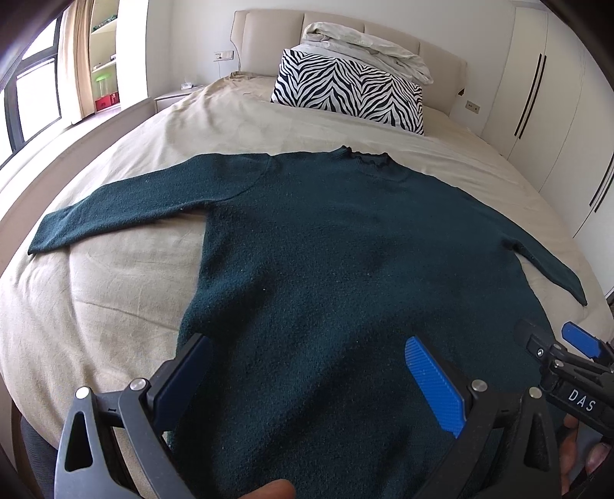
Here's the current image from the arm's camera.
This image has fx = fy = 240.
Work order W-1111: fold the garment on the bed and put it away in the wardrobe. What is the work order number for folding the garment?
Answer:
The work order number is W-1111.
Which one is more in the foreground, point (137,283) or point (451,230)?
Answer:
point (137,283)
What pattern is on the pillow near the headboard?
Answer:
The pillow has a black and white zebra-stripe pattern.
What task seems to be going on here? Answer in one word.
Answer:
Folding
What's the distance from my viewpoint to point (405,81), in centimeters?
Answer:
72.6 centimeters
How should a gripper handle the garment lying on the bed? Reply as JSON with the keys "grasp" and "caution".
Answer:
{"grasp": "pinch the fabric at a sleeve end or hem", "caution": "move slowly so the knit does not stretch or snag"}
